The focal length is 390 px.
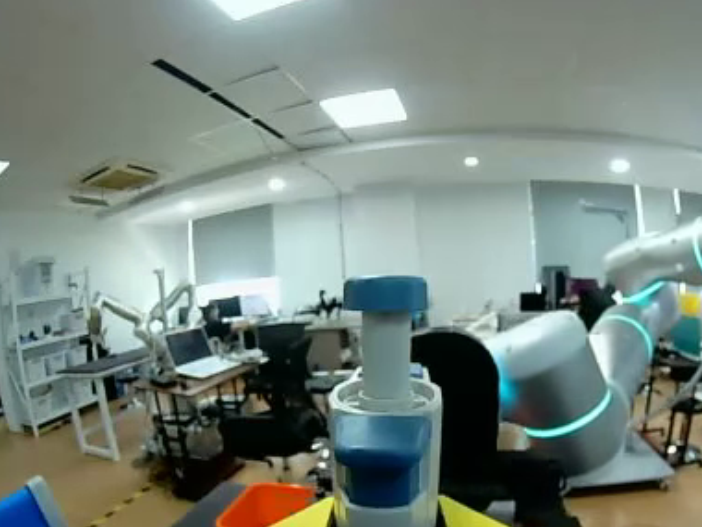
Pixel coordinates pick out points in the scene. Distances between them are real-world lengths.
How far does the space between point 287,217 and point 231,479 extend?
4.221 meters

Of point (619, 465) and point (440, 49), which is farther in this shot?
point (440, 49)

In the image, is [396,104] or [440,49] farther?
[396,104]

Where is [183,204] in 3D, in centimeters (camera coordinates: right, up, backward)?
(-230.1, 91.1, -509.0)

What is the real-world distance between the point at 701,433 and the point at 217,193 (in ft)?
18.623

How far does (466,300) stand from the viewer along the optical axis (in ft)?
16.446

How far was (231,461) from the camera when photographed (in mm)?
2401

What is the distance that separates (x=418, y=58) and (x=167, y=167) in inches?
111.82

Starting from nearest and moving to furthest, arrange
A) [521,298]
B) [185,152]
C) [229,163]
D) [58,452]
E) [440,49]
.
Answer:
[440,49]
[58,452]
[185,152]
[229,163]
[521,298]

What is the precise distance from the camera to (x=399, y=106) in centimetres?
299.0

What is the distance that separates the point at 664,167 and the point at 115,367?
598.8 centimetres

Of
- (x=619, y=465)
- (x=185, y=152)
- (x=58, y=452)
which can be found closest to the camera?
(x=619, y=465)

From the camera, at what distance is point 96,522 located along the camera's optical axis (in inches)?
61.61

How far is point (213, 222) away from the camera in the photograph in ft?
20.458

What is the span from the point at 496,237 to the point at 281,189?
288.1 cm

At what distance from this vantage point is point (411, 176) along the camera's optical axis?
4.963 metres

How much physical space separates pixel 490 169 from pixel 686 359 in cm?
338.8

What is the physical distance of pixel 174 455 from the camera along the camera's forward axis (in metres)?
2.285

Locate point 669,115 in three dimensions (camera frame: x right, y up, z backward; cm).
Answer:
(263.0, 149.9, -239.8)

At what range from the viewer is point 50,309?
12.280 ft

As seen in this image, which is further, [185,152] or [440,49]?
[185,152]

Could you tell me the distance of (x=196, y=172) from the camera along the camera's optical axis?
4.241m

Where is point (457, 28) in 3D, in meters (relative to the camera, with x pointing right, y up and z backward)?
(0.560, 1.408, -1.936)
